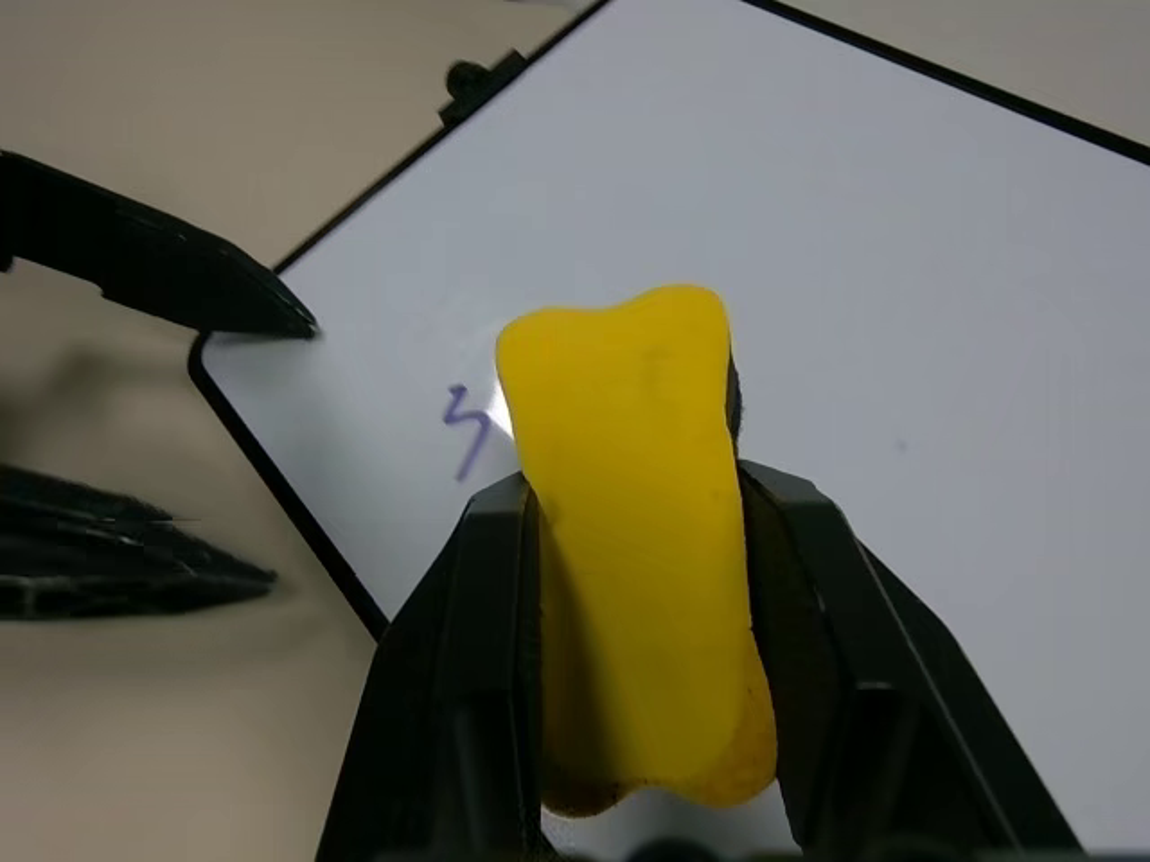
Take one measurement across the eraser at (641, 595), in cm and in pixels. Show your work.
Physical size ~ 6.2 cm
Edges: (612, 308), (661, 787)
Size in the image = sqrt((661 - 612)**2 + (787 - 308)**2) = 481 px
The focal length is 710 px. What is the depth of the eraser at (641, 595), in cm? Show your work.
Depth = focal length * physical size / size in the image = 710 * 6.2 / 481 = 9.2 cm
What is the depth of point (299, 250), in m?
0.197
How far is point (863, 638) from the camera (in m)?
0.064
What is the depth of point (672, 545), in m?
0.086
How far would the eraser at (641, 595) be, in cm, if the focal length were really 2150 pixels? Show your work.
Depth = focal length * physical size / size in the image = 2150 * 6.2 / 481 = 27.7 cm
